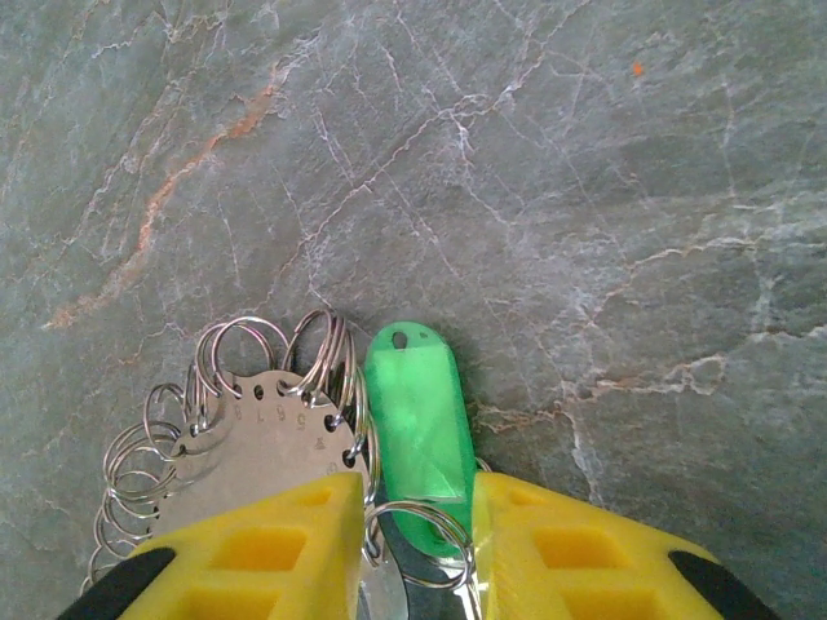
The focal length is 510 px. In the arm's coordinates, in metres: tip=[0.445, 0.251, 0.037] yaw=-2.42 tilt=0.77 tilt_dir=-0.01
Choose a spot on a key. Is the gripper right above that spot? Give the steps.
Key: pixel (414, 420)
Where the gripper would land: (446, 483)
Gap right in the image ≈ -0.008 m
Gap up in the image ≈ 0.012 m
Image right, in the arm's axes = (cos(yaw), sin(yaw)) = (cos(-2.42), sin(-2.42)) = (-0.751, -0.661)
Image up, in the arm's axes = (-sin(yaw), cos(yaw)) = (0.661, -0.751)
Move = gap right × image right + gap up × image up = -0.008 × (-0.751, -0.661) + 0.012 × (0.661, -0.751) = (0.014, -0.004) m
Target = tip + move = (0.445, 0.251) + (0.014, -0.004) = (0.459, 0.247) m
Distance to move = √(0.014² + (-0.004)²) = 0.015 m
Lined up (within 0.02 m)? 0.015 < 0.02, so yes
